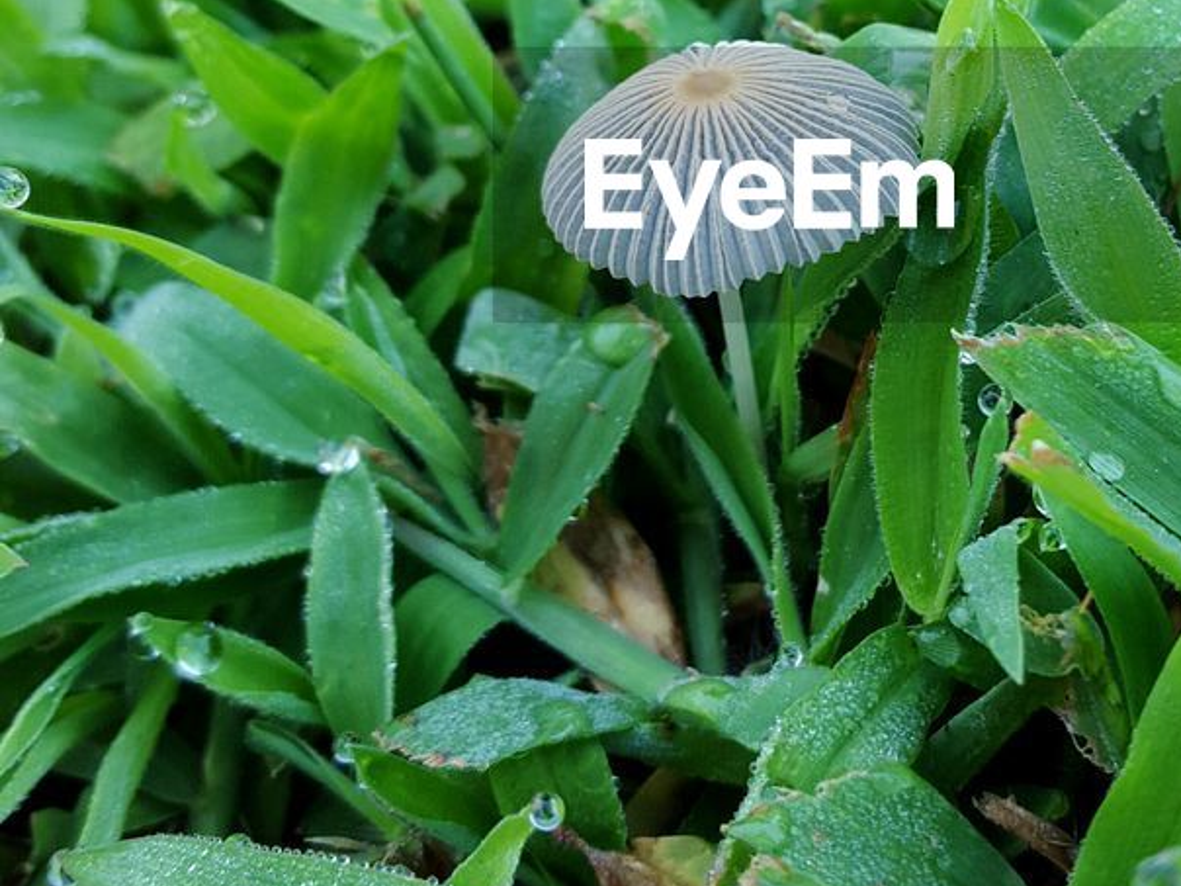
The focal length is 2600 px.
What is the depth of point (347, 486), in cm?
16.1
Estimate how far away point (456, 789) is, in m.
0.148
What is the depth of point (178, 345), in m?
0.169
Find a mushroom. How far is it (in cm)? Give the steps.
Pixel: (730, 177)
Opposite edges: (554, 227), (916, 122)
Size in pixels = sqrt((916 - 554)^2 + (227 - 122)^2) = 377 px
Actual size: about 2.0 cm
Distance = focal length * actual size / size in pixels = 2600 * 2.0 / 377 = 13.8 cm
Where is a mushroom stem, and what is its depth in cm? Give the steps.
Pixel: (742, 368)
Opposite edges: (728, 290), (759, 460)
Size in pixels = sqrt((759 - 728)^2 + (460 - 290)^2) = 173 px
Actual size: about 1.0 cm
Distance = focal length * actual size / size in pixels = 2600 * 1.0 / 173 = 15.0 cm
